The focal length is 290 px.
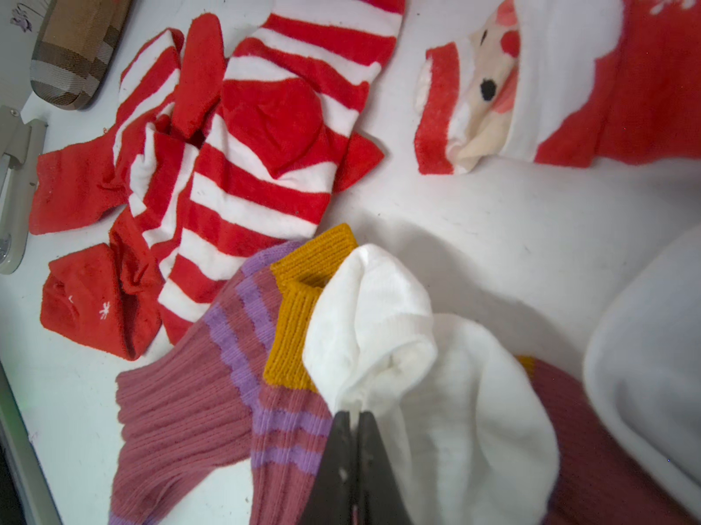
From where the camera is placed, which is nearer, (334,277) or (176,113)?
(334,277)

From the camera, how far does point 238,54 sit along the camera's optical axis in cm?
15.8

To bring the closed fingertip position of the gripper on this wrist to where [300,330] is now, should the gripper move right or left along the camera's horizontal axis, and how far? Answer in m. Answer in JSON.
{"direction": "left", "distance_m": 0.022}

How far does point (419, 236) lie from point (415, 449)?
8.4 centimetres

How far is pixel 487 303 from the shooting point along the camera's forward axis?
12.5cm

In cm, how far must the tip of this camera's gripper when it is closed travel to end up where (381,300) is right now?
4.0

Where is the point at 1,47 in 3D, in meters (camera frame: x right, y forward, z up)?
(-0.423, 0.354, 0.243)

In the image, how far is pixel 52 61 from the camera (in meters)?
0.258

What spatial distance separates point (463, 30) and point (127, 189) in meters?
0.234

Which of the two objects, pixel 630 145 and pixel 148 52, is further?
pixel 148 52

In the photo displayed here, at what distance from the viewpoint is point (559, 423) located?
9.9 cm

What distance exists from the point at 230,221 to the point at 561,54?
156 mm

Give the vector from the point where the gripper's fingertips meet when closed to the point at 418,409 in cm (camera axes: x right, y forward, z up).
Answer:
(2.2, 0.1, 0.5)

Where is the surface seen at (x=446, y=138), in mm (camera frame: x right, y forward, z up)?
(40, 123, 48)

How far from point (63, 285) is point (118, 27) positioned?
23.5 cm

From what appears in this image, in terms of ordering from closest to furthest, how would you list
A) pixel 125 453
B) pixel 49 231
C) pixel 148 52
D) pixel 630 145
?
pixel 630 145 → pixel 125 453 → pixel 148 52 → pixel 49 231

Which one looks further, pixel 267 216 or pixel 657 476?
pixel 267 216

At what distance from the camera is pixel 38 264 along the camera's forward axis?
0.863 feet

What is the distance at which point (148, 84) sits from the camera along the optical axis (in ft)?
0.706

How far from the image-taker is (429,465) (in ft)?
0.301

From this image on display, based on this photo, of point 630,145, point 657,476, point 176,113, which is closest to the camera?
point 657,476

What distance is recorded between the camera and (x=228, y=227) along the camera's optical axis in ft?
0.501

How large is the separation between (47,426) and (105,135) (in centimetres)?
21.7

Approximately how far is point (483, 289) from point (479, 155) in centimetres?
5.2

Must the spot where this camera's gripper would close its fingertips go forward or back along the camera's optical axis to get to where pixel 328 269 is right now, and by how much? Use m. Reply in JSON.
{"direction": "forward", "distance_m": 0.038}

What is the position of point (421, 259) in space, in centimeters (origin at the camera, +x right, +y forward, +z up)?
(3.4, 13.9, 0.1)

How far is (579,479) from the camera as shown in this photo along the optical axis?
0.088 m
